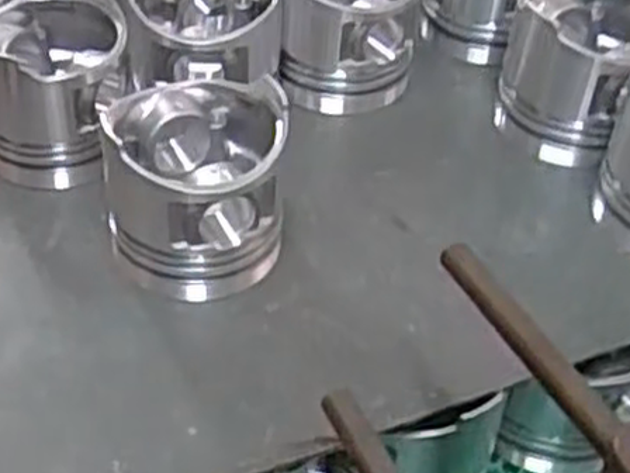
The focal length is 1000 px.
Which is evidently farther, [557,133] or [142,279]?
[557,133]

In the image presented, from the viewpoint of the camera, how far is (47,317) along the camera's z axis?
1.677 feet

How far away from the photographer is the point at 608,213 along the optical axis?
62.2 centimetres

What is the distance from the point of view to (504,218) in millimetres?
605

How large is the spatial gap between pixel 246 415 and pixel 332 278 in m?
0.112

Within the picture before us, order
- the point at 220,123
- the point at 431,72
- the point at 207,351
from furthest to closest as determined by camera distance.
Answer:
the point at 431,72, the point at 220,123, the point at 207,351

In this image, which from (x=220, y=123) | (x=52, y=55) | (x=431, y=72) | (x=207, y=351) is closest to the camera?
(x=207, y=351)

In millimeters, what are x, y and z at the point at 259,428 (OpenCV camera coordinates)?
(-26, 89, 467)

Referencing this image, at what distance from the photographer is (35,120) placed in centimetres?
56.3

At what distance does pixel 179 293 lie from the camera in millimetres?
526

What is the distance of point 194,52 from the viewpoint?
0.594m

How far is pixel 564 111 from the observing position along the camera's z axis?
63.0 cm

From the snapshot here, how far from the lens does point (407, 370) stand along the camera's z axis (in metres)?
0.506

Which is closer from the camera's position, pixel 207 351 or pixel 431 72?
pixel 207 351

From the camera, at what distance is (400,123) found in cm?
66.4

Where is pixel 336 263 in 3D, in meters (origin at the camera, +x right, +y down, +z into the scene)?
(0.011, 0.015, 0.567)

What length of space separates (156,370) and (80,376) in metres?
0.037

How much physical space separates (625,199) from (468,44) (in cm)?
18.4

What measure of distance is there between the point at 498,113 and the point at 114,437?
1.191 ft

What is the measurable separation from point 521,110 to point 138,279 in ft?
0.906

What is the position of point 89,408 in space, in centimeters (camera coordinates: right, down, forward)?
(-10.6, 8.1, 46.5)

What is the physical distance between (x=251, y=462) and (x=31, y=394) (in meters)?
0.113

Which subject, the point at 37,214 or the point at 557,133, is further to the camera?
the point at 557,133
